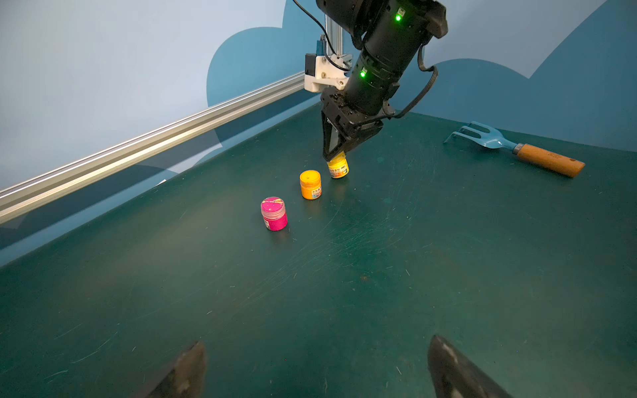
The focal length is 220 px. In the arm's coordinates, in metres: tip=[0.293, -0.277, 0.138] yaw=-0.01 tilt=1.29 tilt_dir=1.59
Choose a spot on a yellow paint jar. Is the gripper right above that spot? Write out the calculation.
Yellow paint jar: pixel (339, 168)
Where the gripper would land: below the picture
Offset right in the picture ≈ 0.034 m
Offset up in the picture ≈ 0.289 m
Picture right, in the arm's axes = (cos(yaw), sin(yaw)) = (cos(-0.01), sin(-0.01)) = (1.000, -0.010)
Picture up, in the arm's axes = (-sin(yaw), cos(yaw)) = (0.010, 1.000)
Move = offset right * picture right + offset up * picture up = 0.034 * (1.000, -0.010) + 0.289 * (0.010, 1.000) = (0.037, 0.289) m
Goal = tip + move = (0.293, -0.277) + (0.037, 0.289) = (0.330, 0.012) m
Length of the move = sqrt(0.037^2 + 0.289^2) = 0.291 m
Lined up (within 0.02 m)? 0.291 >= 0.02, so no
